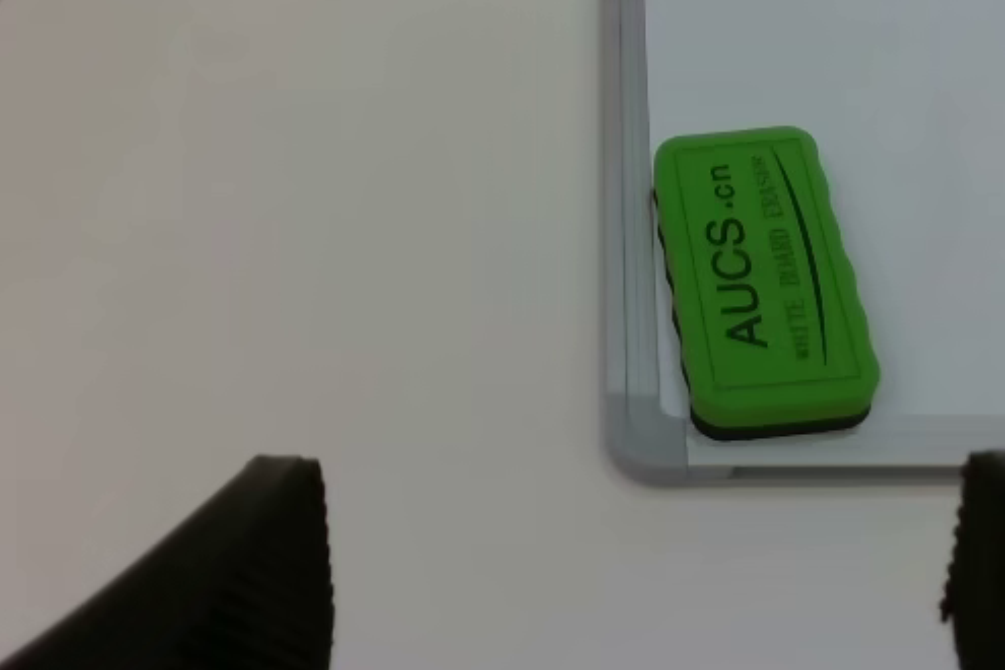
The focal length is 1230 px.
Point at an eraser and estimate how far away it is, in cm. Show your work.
Pixel: (778, 360)
Opposite edges: (672, 297), (851, 266)
Size in pixels = sqrt((851 - 672)^2 + (297 - 266)^2) = 182 px
Physical size: about 5.8 cm
Distance = focal length * physical size / size in pixels = 1230 * 5.8 / 182 = 39.2 cm
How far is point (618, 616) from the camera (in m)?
0.361
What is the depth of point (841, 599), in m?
0.362
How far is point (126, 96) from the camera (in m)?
0.486
